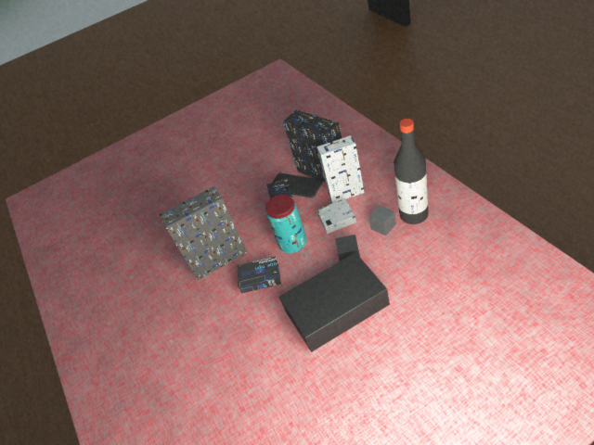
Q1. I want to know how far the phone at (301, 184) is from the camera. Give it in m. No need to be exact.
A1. 1.5

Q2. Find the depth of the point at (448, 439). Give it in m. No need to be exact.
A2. 1.0

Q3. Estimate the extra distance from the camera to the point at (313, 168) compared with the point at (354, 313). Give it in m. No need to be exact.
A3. 0.4

